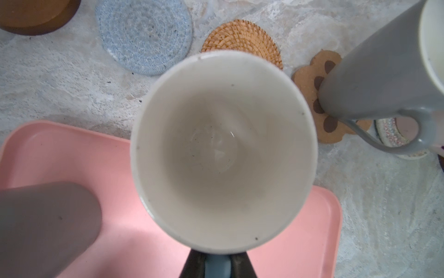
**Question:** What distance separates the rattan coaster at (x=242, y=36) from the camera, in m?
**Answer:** 0.204 meters.

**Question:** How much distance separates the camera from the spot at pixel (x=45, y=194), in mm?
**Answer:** 127 millimeters.

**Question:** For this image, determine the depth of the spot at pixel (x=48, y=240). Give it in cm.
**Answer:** 11.0 centimeters.

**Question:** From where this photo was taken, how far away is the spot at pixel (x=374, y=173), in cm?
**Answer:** 22.9 centimeters.

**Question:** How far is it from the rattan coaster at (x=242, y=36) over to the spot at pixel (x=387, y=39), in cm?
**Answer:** 14.0 centimeters.

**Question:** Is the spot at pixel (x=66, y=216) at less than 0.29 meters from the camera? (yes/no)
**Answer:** Yes.

